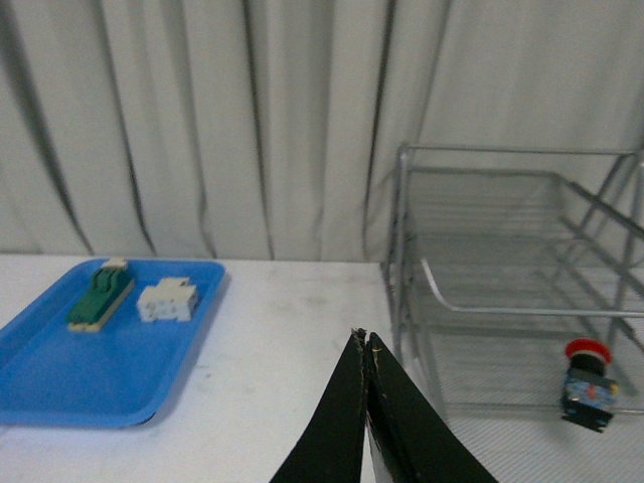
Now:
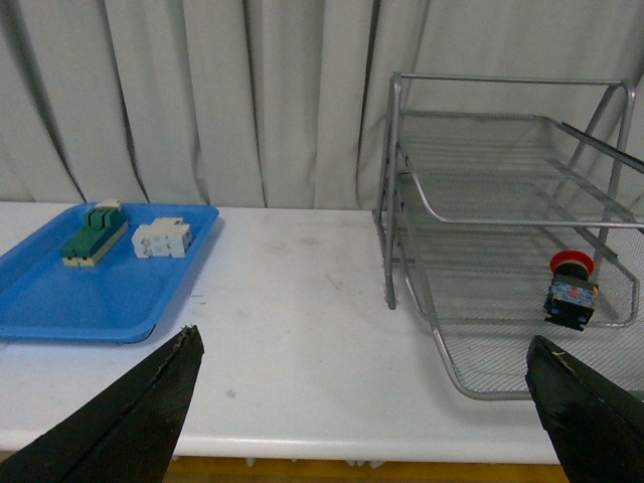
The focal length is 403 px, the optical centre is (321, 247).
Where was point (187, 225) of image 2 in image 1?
[193, 287]
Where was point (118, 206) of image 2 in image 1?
[124, 265]
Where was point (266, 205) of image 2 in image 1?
[272, 258]
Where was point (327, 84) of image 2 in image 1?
[333, 145]
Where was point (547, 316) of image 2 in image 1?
[564, 415]
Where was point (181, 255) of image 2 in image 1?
[187, 318]
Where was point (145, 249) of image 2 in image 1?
[150, 313]
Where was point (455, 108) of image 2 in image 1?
[463, 166]
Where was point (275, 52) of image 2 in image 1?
[281, 115]
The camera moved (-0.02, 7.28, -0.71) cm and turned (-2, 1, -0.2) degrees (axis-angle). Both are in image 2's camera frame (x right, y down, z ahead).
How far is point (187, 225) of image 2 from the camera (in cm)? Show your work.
Same point in image 1: (193, 287)
Lens distortion: small
Without the rotation = (193, 287) rotated by (2, -1, 0.2) degrees = (185, 273)
Disparity in y = 273 − 225 = 48 px
Pixels from centre = 273 − 247 = 26 px
Depth = (focal length × move down − pixels from centre × move ahead) / disparity = (403 × 7.28 − 26 × (-0.71)) / 48 = (2933.84 − (-18.46)) / 48 = 2952.3 / 48 = 61.5 cm
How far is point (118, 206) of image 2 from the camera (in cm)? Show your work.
Same point in image 1: (124, 265)
Lens distortion: small
Without the rotation = (124, 265) rotated by (2, -1, 0.2) degrees = (115, 250)
Disparity in y = 250 − 206 = 44 px
Pixels from centre = 250 − 247 = 3 px
Depth = (focal length × move down − pixels from centre × move ahead) / disparity = (403 × 7.28 − 3 × (-0.71)) / 44 = (2933.84 − (-2.13)) / 44 = 2935.97 / 44 = 66.7 cm
